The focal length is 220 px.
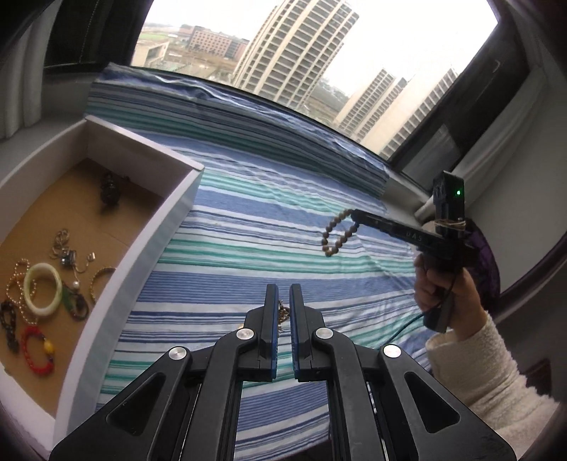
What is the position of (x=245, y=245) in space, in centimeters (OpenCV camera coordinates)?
(-7.0, 2.0, 42.3)

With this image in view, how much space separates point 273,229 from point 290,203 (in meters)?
0.126

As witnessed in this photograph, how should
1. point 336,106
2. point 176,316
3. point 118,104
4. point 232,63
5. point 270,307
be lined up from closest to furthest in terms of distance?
1. point 270,307
2. point 176,316
3. point 118,104
4. point 232,63
5. point 336,106

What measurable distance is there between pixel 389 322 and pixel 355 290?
0.136 meters

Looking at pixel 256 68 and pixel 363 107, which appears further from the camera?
pixel 363 107

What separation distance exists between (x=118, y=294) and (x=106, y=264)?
4.98 inches

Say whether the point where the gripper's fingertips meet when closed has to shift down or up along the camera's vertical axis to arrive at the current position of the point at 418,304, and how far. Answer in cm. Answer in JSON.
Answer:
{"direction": "down", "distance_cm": 6.2}

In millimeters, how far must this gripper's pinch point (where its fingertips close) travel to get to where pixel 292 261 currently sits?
328

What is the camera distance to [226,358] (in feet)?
0.212

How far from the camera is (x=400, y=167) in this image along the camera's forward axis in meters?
1.056

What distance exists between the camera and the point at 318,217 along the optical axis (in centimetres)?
60.3

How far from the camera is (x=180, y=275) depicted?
0.318 metres

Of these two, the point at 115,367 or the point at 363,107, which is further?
the point at 363,107

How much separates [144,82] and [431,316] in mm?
831

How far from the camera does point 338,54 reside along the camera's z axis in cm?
59.3

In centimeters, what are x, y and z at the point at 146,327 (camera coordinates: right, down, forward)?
(-18.7, 12.7, 24.1)

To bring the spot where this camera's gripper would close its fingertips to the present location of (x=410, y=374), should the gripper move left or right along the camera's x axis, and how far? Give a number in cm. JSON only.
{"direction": "right", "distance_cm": 4.4}

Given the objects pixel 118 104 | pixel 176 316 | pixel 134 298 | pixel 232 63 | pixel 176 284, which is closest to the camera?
pixel 134 298

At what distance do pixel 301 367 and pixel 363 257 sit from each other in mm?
568

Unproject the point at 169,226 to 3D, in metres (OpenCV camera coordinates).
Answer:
(-0.168, -0.013, 0.300)

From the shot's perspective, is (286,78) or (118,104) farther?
(286,78)

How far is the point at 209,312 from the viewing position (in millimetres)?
306

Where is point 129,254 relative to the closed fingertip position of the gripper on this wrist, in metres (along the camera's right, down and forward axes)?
(-0.167, -0.014, 0.069)

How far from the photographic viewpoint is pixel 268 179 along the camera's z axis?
59.6 centimetres

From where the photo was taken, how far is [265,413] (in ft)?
0.789

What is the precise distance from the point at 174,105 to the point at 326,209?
1.782 ft

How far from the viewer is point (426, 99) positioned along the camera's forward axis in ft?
2.501
